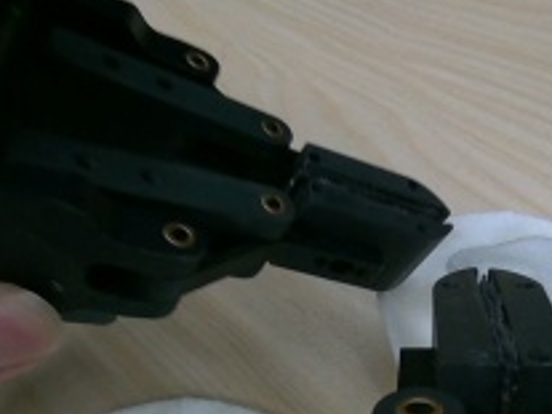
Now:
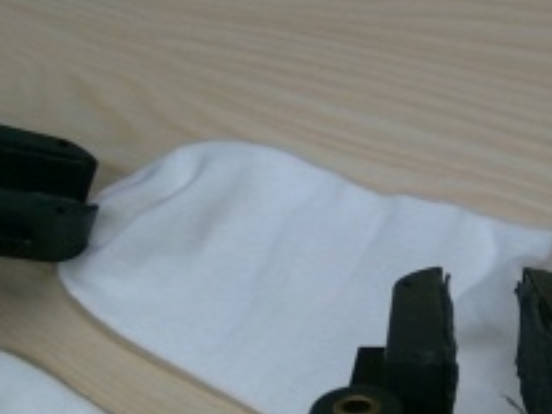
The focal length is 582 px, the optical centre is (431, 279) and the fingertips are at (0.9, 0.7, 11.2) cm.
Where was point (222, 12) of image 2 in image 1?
[477, 39]
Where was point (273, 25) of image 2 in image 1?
[539, 65]
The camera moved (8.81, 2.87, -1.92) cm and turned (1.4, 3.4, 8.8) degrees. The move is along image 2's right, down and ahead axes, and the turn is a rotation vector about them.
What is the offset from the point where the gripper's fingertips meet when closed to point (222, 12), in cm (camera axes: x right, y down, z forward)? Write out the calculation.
Match in image 1: (477, 39)
Lens distortion: small
With the camera's turn undone = (477, 39) rotated by (-1.4, -3.4, -8.8) degrees = (406, 54)
Shift in x = 406 - 222 = 184 px
Pixels from centre = 406 - 431 = -25 px
Depth = (focal length × move right - pixels from centre × move ahead) / shift = (582 × 8.81 - (-25) × (-1.92)) / 184 = (5127.42 - 48) / 184 = 5079.42 / 184 = 27.6 cm
Right of the camera ≈ -10.0 cm
Down from the camera ≈ -12.8 cm
Offset = (right, down, depth) - fingertips = (-10.0, -12.8, 27.6) - (0.9, 0.7, 11.2) = (-10.9, -13.5, 16.4) cm
Would closing now pinch that exact spot? no
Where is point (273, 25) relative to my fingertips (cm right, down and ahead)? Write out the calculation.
Match in image 1: (539, 65)
Lens distortion: small
With the camera's turn undone = (539, 65) rotated by (-1.4, -3.4, -8.8) degrees = (471, 71)
Shift in x = 471 - 273 = 198 px
Pixels from centre = 471 - 431 = 40 px
Depth = (focal length × move right - pixels from centre × move ahead) / shift = (582 × 8.81 - 40 × (-1.92)) / 198 = (5127.42 - (-76.8)) / 198 = 5204.22 / 198 = 26.3 cm
Right of the camera = (x - centre x) × depth / focal length = (273 - 431) × 26.3 / 582 = -7.1 cm
Down from the camera = (y - centre y) × depth / focal length = (25 - 279) × 26.3 / 582 = -11.5 cm
Offset = (right, down, depth) - fingertips = (-7.1, -11.5, 26.3) - (0.9, 0.7, 11.2) = (-8.0, -12.2, 15.1) cm
Would closing now pinch that exact spot? no
